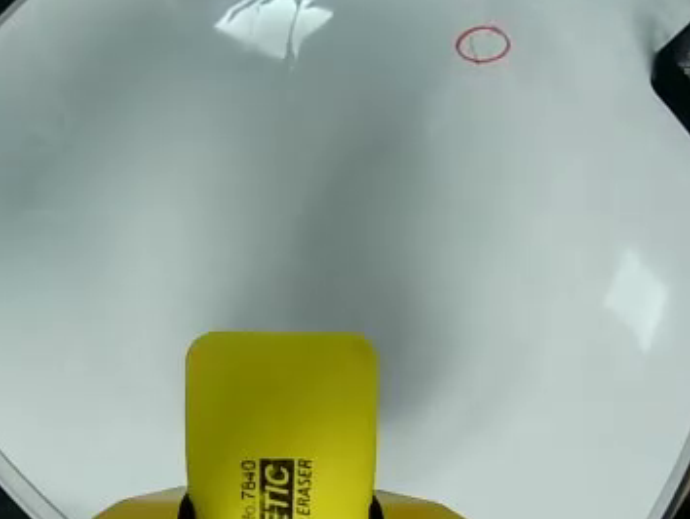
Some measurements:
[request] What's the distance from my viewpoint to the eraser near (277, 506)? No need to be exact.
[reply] 3 inches
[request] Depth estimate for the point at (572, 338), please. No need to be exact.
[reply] 7 inches
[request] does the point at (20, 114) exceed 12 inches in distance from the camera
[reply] no
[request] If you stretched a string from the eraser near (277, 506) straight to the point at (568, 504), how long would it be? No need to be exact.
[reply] 7 inches
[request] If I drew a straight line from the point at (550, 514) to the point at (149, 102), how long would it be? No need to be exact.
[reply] 12 inches
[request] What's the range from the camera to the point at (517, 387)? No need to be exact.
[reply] 7 inches
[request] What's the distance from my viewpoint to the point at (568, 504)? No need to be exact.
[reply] 6 inches
